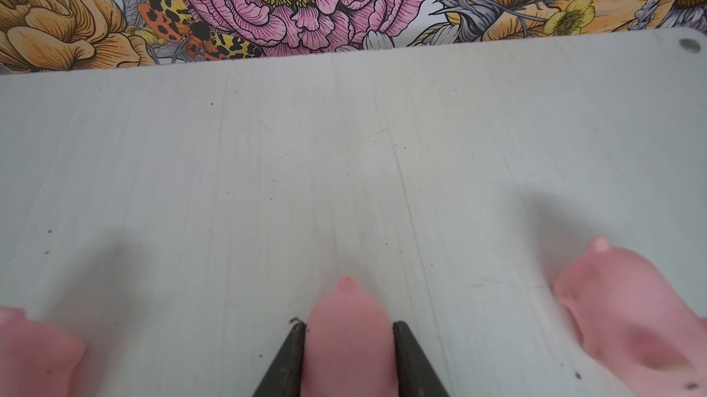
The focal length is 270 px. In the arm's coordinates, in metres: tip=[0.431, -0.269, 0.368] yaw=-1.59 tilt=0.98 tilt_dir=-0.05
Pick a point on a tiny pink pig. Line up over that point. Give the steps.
Tiny pink pig: pixel (348, 353)
Where the gripper would land: (349, 341)
Gap right in the image ≈ -0.001 m
Gap up in the image ≈ -0.003 m
Image right, in the arm's axes = (cos(yaw), sin(yaw)) = (cos(-1.59), sin(-1.59)) = (-0.019, -1.000)
Image up, in the arm's axes = (-sin(yaw), cos(yaw)) = (1.000, -0.019)
Move = gap right · image right + gap up · image up = -0.001 · (-0.019, -1.000) + (-0.003) · (1.000, -0.019) = (-0.003, 0.001) m
Goal = tip + move = (0.431, -0.269) + (-0.003, 0.001) = (0.428, -0.268) m
Distance to move = √((-0.003)² + 0.001²) = 0.003 m
Already lined up (within 0.02 m)? 0.003 < 0.02, so yes
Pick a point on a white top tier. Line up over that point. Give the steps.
White top tier: pixel (350, 141)
Where the gripper would land: (349, 341)
Gap right in the image ≈ 0.002 m
Gap up in the image ≈ 0.086 m
Image right, in the arm's axes = (cos(yaw), sin(yaw)) = (cos(-1.59), sin(-1.59)) = (-0.019, -1.000)
Image up, in the arm's axes = (-sin(yaw), cos(yaw)) = (1.000, -0.019)
Move = gap right · image right + gap up · image up = 0.002 · (-0.019, -1.000) + 0.086 · (1.000, -0.019) = (0.086, -0.004) m
Goal = tip + move = (0.431, -0.269) + (0.086, -0.004) = (0.517, -0.273) m
Distance to move = √(0.086² + (-0.004)²) = 0.086 m
Already lined up (within 0.02 m)? 0.086 ≥ 0.02, so no
